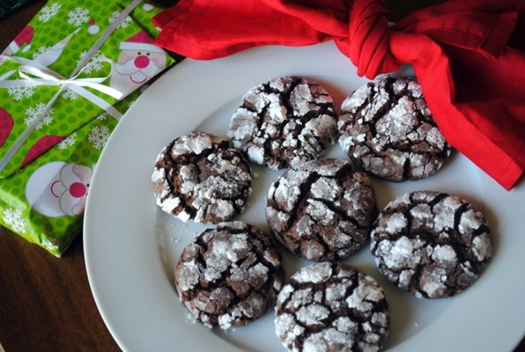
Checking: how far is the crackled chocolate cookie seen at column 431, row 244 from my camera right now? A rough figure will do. about 461 millimetres
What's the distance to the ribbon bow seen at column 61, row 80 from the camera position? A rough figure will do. about 546 millimetres
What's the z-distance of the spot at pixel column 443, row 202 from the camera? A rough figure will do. about 472 millimetres
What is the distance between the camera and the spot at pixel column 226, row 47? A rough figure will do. about 524 millimetres
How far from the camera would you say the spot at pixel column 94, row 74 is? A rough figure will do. about 549 millimetres
